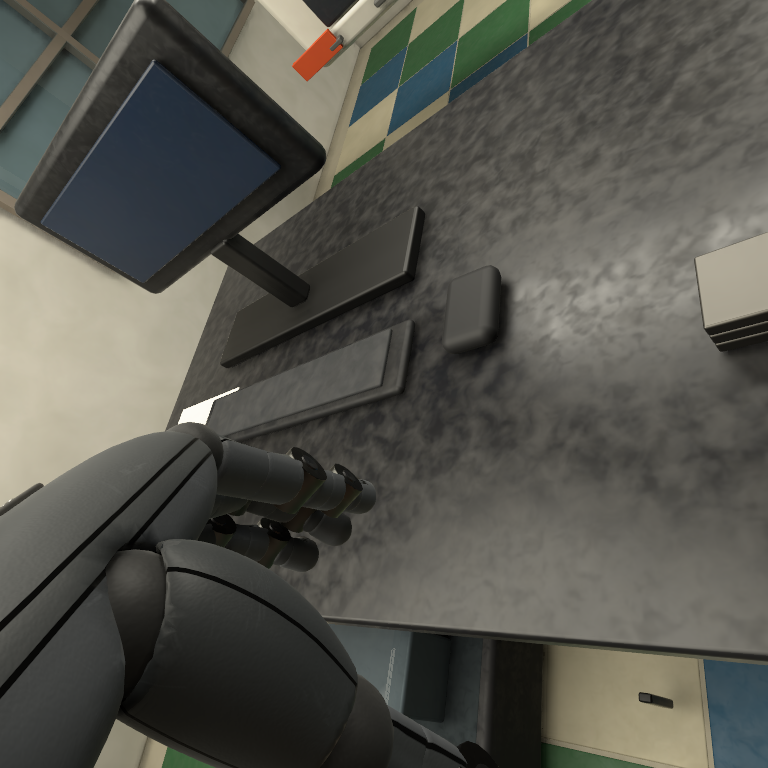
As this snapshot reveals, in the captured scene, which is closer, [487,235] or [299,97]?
[487,235]

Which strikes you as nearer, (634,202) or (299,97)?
(634,202)

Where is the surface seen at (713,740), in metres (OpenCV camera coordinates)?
(0.742, 0.803, 1.236)

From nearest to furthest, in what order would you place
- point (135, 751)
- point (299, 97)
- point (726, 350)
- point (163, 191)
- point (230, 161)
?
point (726, 350) < point (230, 161) < point (163, 191) < point (135, 751) < point (299, 97)

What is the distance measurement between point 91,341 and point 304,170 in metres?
2.322

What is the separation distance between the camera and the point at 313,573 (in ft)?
3.627

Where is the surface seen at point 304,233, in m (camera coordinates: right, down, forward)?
(-0.286, -0.542, 1.974)

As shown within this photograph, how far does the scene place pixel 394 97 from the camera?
4335 millimetres

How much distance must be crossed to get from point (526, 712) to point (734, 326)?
47.43 inches

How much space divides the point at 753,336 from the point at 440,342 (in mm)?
579

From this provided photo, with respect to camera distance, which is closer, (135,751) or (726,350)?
(726,350)

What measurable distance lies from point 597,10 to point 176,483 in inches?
63.08

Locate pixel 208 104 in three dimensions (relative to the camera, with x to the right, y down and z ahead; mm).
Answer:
(-346, -551, 1082)

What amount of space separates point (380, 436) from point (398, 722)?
1.064 meters

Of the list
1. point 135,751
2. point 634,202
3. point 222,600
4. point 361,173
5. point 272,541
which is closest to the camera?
point 222,600

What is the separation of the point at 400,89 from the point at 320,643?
4.855 m

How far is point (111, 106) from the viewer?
1.132 meters

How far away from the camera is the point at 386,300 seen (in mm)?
1379

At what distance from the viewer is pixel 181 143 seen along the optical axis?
1.167 m

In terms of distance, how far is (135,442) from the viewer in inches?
3.99

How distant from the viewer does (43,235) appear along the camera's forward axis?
2.959 m

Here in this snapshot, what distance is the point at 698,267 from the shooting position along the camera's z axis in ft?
2.412

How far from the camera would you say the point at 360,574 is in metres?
1.012
